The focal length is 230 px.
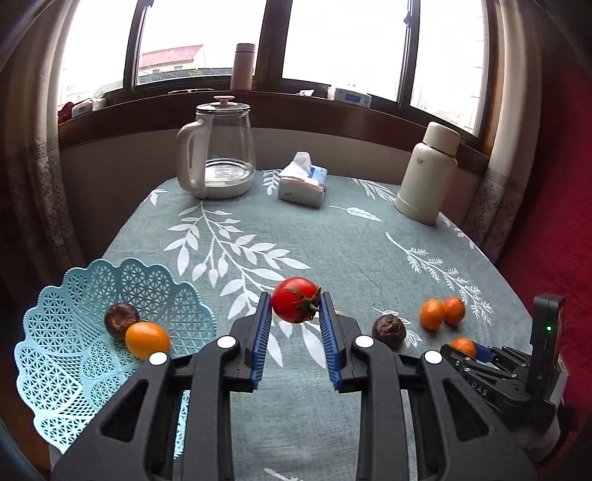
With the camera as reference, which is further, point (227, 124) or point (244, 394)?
point (227, 124)

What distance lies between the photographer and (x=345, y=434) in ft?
0.472

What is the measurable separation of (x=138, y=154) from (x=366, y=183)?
2.395ft

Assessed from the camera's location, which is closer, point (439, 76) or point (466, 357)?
point (466, 357)

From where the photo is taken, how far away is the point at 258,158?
67.8cm

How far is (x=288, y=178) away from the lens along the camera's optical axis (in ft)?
1.484

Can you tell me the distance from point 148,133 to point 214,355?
760mm

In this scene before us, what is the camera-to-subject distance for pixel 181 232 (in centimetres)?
33.0

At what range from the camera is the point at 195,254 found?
0.986ft

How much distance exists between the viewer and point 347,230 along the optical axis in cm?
40.4

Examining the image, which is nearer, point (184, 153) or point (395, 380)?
point (395, 380)

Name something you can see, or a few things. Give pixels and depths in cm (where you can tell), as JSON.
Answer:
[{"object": "pale blue lattice plastic basket", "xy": [74, 333]}, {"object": "clear glass kettle", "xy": [226, 148]}, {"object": "grey-green leaf-print cloth", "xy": [333, 237], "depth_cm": 38.3}, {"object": "cream thermos flask", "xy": [429, 174], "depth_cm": 44.2}]

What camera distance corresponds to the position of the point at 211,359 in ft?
0.208

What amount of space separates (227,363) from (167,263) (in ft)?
0.838

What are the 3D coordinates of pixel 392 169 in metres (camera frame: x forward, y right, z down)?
(0.757, 0.365, -0.271)

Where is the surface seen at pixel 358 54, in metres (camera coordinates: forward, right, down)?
(0.628, 0.248, -0.723)

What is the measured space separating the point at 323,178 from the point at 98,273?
45.4 cm

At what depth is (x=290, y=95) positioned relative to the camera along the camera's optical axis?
579 millimetres
